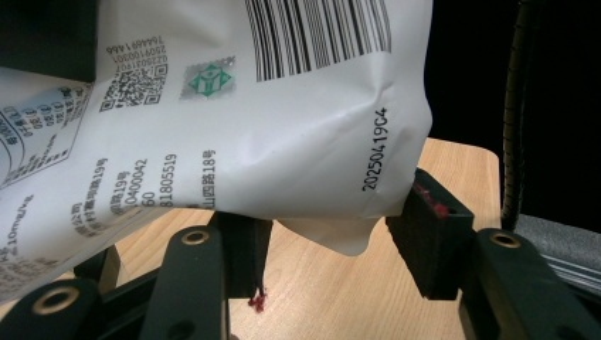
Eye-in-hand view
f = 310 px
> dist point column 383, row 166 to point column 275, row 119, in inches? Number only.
1.1
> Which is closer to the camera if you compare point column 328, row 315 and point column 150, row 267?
point column 328, row 315
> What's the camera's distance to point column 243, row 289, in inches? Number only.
3.1
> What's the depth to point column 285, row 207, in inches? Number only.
2.8
